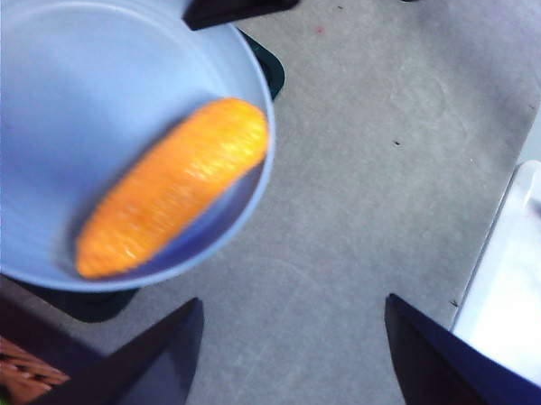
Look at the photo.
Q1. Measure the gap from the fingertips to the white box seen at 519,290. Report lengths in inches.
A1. 14.4

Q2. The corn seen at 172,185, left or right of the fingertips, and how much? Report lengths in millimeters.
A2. left 72

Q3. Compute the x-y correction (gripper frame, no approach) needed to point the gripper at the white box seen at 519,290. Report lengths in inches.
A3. right 8.7, down 5.9

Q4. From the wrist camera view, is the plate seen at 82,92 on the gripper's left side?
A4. yep

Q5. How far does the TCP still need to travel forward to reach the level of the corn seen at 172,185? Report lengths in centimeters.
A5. 12.2

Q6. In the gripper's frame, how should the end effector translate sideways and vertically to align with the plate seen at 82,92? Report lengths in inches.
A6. left 4.9, up 2.0

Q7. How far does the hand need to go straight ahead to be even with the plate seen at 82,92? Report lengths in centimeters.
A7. 14.0

